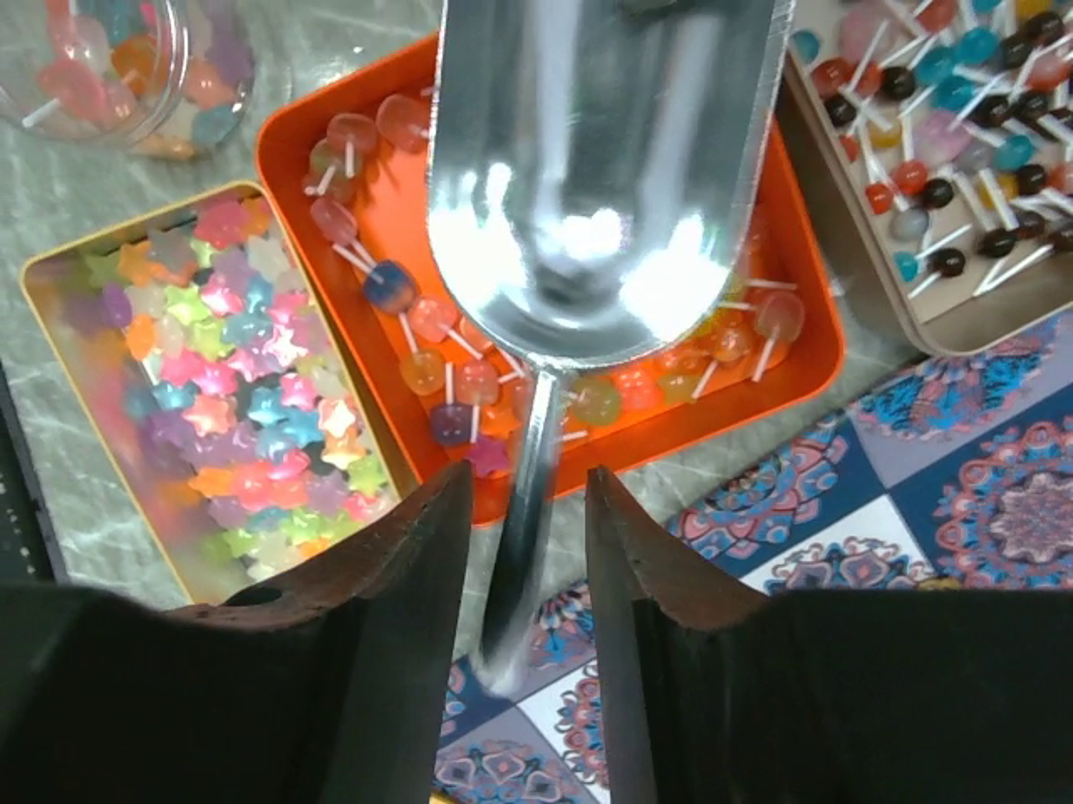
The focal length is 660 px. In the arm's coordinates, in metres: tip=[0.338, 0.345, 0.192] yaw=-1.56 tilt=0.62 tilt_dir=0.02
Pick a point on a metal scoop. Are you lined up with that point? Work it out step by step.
Metal scoop: pixel (604, 168)
Where the gripper would land if lowered straight down: (526, 480)
Offset right in the image ~ 0.016 m
Offset up in the image ~ 0.067 m
Image right, in the arm's axes = (cos(yaw), sin(yaw)) = (cos(-1.56), sin(-1.56)) = (0.011, -1.000)
Image up, in the arm's axes = (-sin(yaw), cos(yaw)) = (1.000, 0.011)
Move = offset right * image right + offset up * image up = 0.016 * (0.011, -1.000) + 0.067 * (1.000, 0.011) = (0.067, -0.015) m
Goal = tip + move = (0.338, 0.345) + (0.067, -0.015) = (0.405, 0.330) m
Length of the move = sqrt(0.067**2 + (-0.015)**2) = 0.069 m
Lined up (within 0.02 m)? 0.069 >= 0.02, so no
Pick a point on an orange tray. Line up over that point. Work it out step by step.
Orange tray: pixel (802, 319)
Where the gripper would land if lowered straight down: (526, 480)
Offset right in the image ~ 0.113 m
Offset up in the image ~ 0.016 m
Image right, in the arm's axes = (cos(yaw), sin(yaw)) = (cos(-1.56), sin(-1.56)) = (0.011, -1.000)
Image up, in the arm's axes = (-sin(yaw), cos(yaw)) = (1.000, 0.011)
Move = offset right * image right + offset up * image up = 0.113 * (0.011, -1.000) + 0.016 * (1.000, 0.011) = (0.017, -0.113) m
Goal = tip + move = (0.338, 0.345) + (0.017, -0.113) = (0.355, 0.232) m
Length of the move = sqrt(0.017**2 + (-0.113)**2) = 0.114 m
Lined up to begin with (within 0.02 m)? 0.114 >= 0.02, so no
